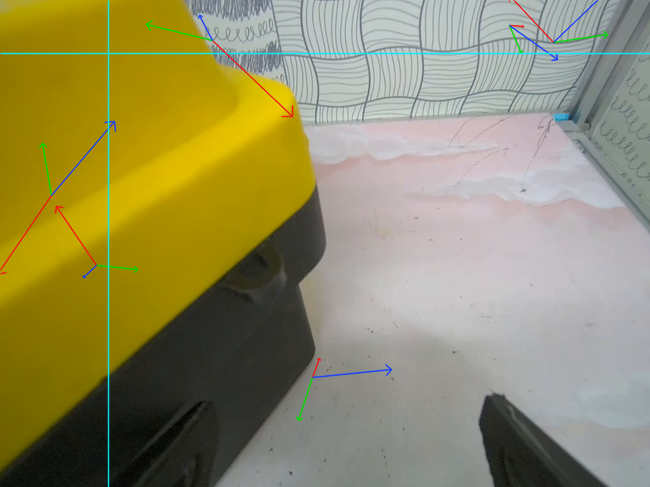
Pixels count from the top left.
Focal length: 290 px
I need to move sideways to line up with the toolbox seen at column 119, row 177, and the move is 0.044 metres to the left.
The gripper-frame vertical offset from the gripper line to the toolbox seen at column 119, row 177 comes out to 0.075 metres up.
